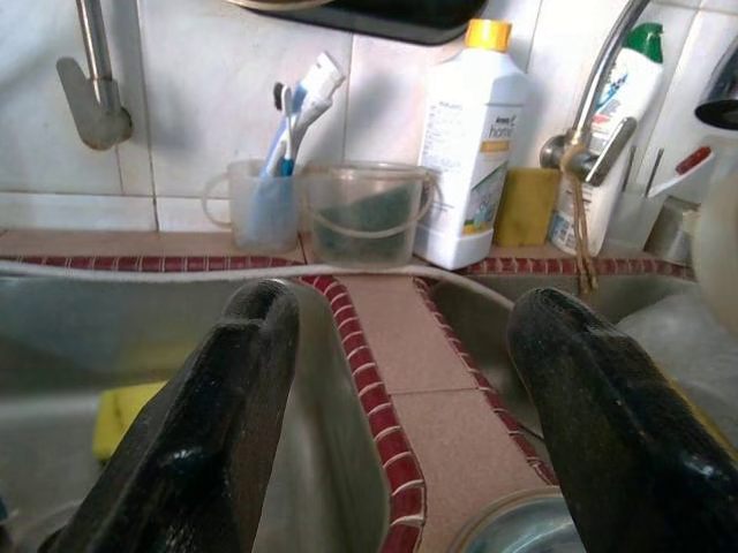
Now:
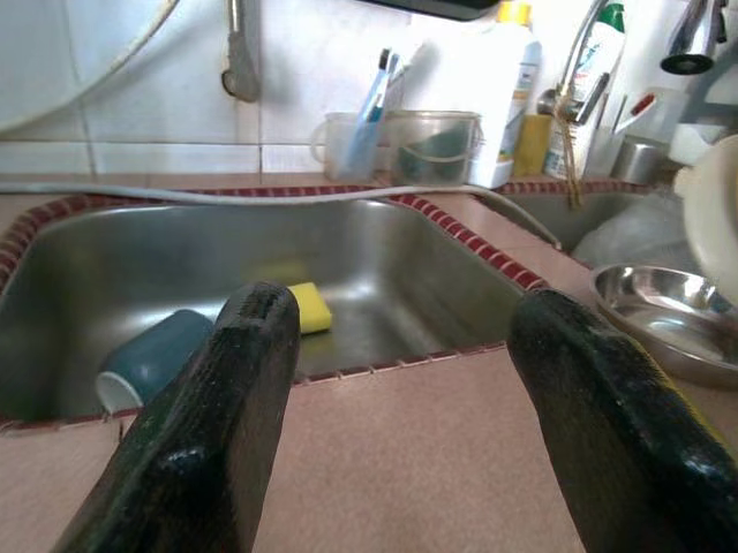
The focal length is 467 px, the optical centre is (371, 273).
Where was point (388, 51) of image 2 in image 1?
[281, 86]
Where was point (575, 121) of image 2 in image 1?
[586, 181]
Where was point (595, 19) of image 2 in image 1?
[620, 43]
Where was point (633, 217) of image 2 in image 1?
[671, 314]
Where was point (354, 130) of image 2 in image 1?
[257, 187]
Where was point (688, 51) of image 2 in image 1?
[737, 96]
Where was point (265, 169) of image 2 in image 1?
[163, 228]
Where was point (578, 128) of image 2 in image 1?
[593, 189]
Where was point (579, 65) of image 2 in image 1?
[598, 105]
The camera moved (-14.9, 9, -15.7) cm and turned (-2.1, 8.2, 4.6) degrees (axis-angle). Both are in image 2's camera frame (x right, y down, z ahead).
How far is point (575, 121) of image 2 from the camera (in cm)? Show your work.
Match in image 1: (586, 181)
Lens distortion: small
With the camera's turn undone = (586, 181) rotated by (2.1, -8.2, -4.6) degrees = (503, 155)
Parallax in x = 503 - 575 = -72 px
Pixels from centre = 503 - 371 = 132 px
Depth = (focal length * move right - pixels from centre * move ahead) / parallax = (467 * (-14.9) - 132 * (-15.7)) / (-72) = (-6958.3 - (-2072.4)) / (-72) = -4885.9 / (-72) = 67.9 cm
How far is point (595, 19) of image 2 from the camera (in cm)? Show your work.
Match in image 1: (620, 43)
Lens distortion: small
With the camera's turn undone = (620, 43) rotated by (2.1, -8.2, -4.6) degrees = (525, 20)
Parallax in x = 525 - 595 = -70 px
Pixels from centre = 525 - 371 = 154 px
Depth = (focal length * move right - pixels from centre * move ahead) / parallax = (467 * (-14.9) - 154 * (-15.7)) / (-70) = (-6958.3 - (-2417.8)) / (-70) = -4540.5 / (-70) = 64.9 cm
